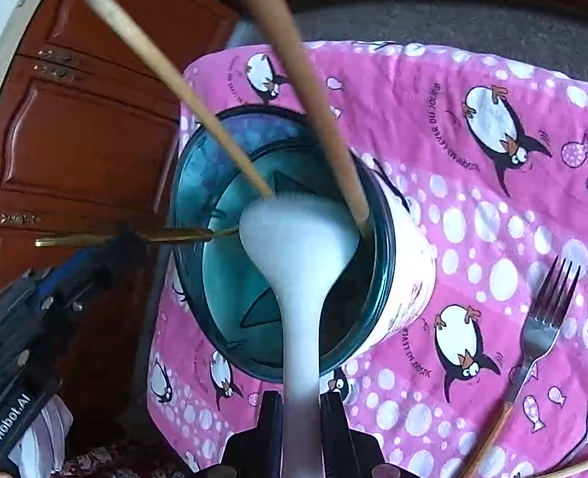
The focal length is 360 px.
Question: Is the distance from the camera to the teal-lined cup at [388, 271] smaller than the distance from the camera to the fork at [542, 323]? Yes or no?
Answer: yes

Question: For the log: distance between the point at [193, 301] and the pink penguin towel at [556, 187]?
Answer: 21.3 centimetres

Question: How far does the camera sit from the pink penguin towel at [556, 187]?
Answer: 16.3 centimetres

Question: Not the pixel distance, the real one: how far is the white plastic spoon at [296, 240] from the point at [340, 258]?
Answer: 2.0 centimetres

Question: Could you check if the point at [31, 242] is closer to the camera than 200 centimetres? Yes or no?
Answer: yes

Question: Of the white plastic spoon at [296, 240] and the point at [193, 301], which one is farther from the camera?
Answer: the point at [193, 301]

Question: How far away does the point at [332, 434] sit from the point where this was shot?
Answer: 9.2 centimetres

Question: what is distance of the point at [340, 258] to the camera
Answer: 14.9 centimetres

